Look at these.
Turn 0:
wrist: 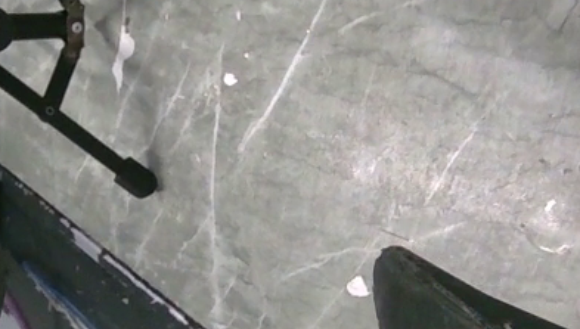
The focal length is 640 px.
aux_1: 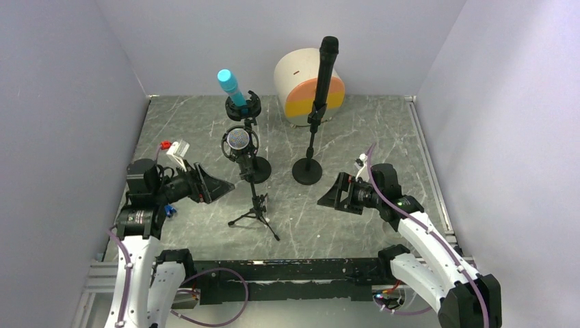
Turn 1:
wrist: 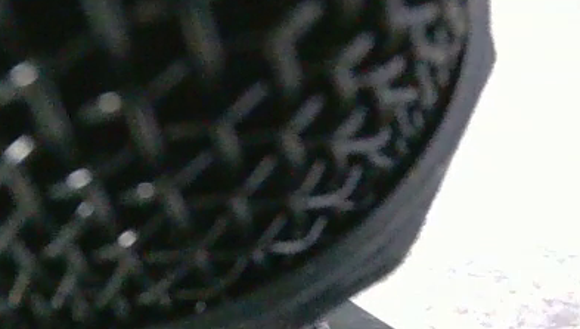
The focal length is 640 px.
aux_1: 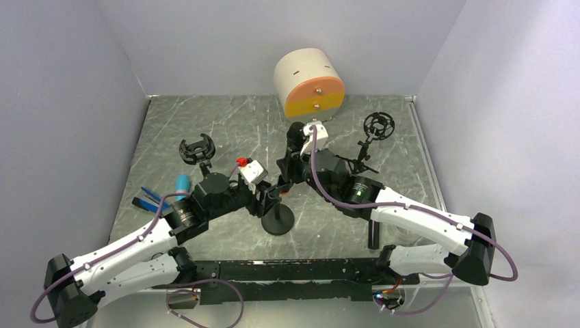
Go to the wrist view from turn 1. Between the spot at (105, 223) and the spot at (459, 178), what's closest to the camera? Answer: The nearer one is the spot at (105, 223).
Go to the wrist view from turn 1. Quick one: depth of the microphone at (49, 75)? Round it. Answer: The depth is 0.04 m.
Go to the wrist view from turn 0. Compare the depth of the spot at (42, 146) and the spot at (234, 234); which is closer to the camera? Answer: Looks like the spot at (234, 234).
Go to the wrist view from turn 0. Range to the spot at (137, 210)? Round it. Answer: Somewhere near 0.36 m.
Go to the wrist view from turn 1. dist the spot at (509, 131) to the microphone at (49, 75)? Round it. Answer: 0.42 m or so.
